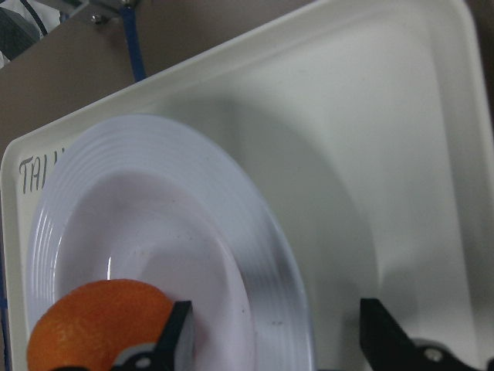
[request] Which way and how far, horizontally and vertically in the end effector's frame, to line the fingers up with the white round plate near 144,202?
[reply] 0.077 meters to the left, 0.039 meters up
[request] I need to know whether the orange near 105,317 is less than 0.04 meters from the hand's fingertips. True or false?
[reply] false
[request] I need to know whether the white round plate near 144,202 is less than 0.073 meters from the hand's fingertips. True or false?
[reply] false
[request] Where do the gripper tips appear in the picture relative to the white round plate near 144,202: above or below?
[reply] below
